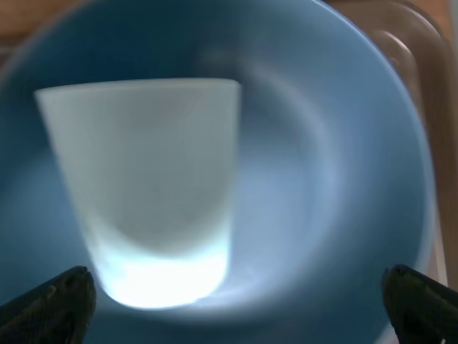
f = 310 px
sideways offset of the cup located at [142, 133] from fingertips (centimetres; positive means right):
-3.0
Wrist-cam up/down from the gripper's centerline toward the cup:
up
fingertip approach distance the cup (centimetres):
2.5
